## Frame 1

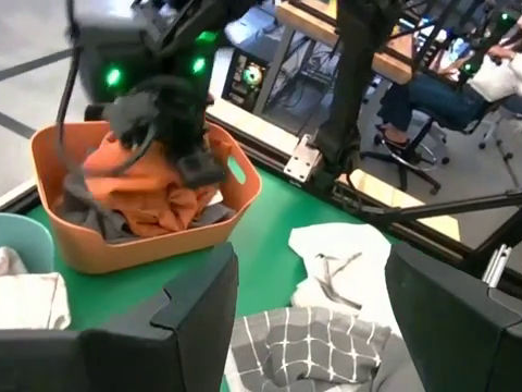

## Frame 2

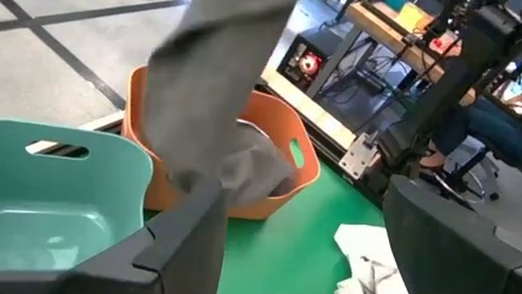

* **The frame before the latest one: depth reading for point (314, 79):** 2.86 m.
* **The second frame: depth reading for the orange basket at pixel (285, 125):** 0.67 m.
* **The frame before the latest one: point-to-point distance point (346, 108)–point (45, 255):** 0.48 m.
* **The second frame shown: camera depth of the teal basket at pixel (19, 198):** 0.44 m.
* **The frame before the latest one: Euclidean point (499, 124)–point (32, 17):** 4.45 m.
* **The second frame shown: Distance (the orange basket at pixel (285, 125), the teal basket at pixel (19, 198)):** 0.41 m.
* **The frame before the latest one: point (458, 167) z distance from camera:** 3.03 m.
